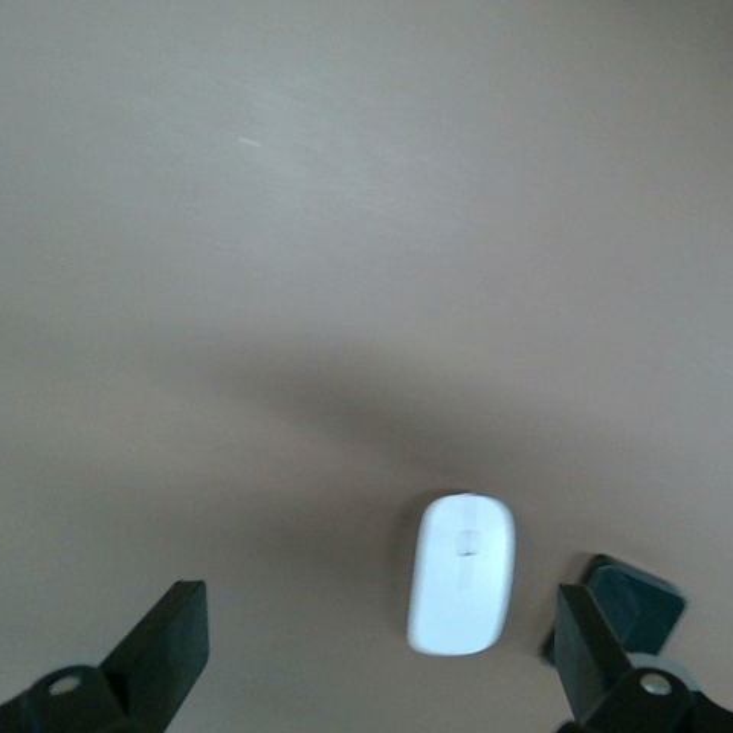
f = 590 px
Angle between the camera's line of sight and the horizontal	80 degrees
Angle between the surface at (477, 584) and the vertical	89 degrees
